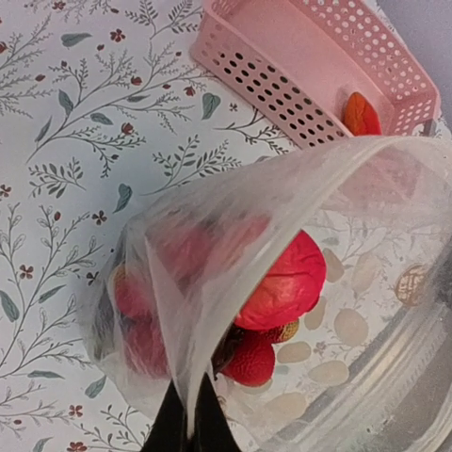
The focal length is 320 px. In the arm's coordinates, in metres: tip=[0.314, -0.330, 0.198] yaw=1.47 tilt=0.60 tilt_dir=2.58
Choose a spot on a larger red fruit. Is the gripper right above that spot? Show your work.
Larger red fruit: pixel (282, 287)
Going straight down, the gripper lands at: (128, 297)
Offset right in the picture ≈ 0.059 m
Offset up in the picture ≈ 0.024 m
Picture right, in the arm's axes = (cos(yaw), sin(yaw)) = (cos(1.47), sin(1.47)) = (0.101, 0.995)
Picture up, in the arm's axes = (-sin(yaw), cos(yaw)) = (-0.995, 0.101)
Move = offset right · picture right + offset up · picture up = 0.059 · (0.101, 0.995) + 0.024 · (-0.995, 0.101) = (-0.018, 0.061) m
New position = tip + move = (0.314, -0.330) + (-0.018, 0.061) = (0.296, -0.269) m
Distance to move = √((-0.018)² + 0.061²) = 0.064 m
Lined up (within 0.02 m)? 0.064 ≥ 0.02, so no
